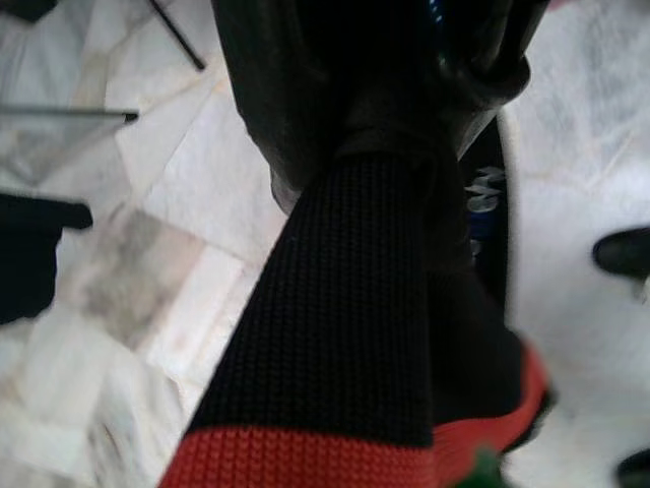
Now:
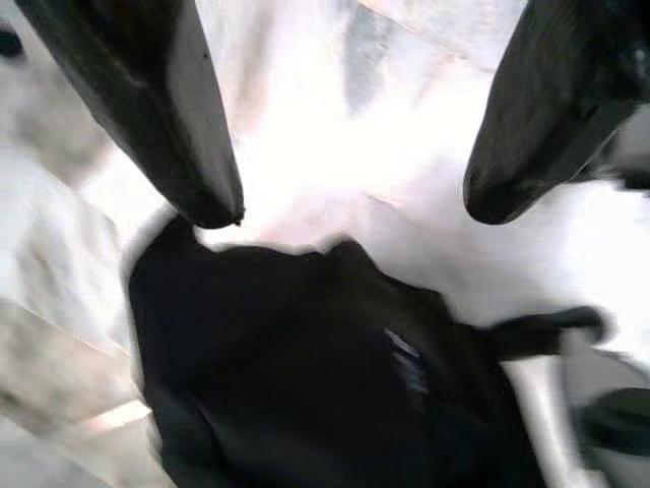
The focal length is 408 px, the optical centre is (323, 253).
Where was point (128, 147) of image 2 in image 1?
on the gripper
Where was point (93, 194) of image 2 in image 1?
[151, 349]
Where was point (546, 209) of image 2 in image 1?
[636, 300]
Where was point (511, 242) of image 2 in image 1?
[604, 343]
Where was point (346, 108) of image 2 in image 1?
hidden
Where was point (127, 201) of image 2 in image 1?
[183, 352]
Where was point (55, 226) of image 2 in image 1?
[116, 385]
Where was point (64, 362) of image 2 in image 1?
out of view
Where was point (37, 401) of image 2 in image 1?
out of view
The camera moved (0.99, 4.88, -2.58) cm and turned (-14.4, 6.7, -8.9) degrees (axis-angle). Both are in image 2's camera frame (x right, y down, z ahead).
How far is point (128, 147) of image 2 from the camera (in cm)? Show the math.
In image 1: it moves with the camera, so can't triangulate
Depth by eye ~ 7.8 cm
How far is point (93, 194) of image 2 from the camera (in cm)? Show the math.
In image 1: (151, 349)
Lens distortion: small
Without the rotation = (151, 349) rotated by (14.4, -6.7, 8.9) degrees = (90, 215)
Disparity in y = 215 - 194 = 21 px
Pixels from centre = 215 - 253 = -38 px
Depth = (focal length * move down - pixels from centre * move ahead) / disparity = (408 * 4.88 - (-38) * (-2.58)) / 21 = (1991.04 - 98.04) / 21 = 1893 / 21 = 90.1 cm
